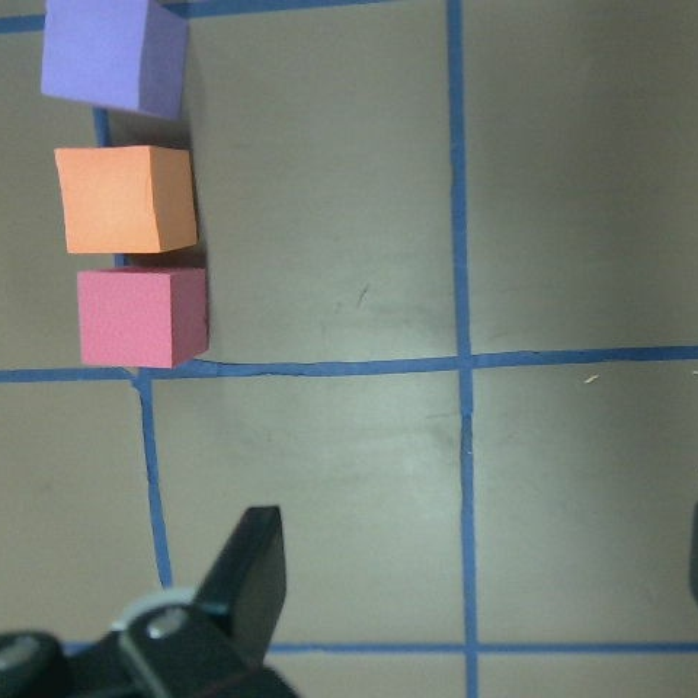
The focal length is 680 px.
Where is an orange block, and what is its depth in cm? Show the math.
Pixel: (127, 197)
Edges: (63, 202), (192, 197)
Size in pixels = sqrt((192 - 63)^2 + (202 - 197)^2) = 129 px
True size ≈ 7.8 cm
Distance from the camera = focal length * true size / size in pixels = 680 * 7.8 / 129 = 41.1 cm
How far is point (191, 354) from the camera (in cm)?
46.5
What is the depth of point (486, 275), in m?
0.469
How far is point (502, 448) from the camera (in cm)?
49.9
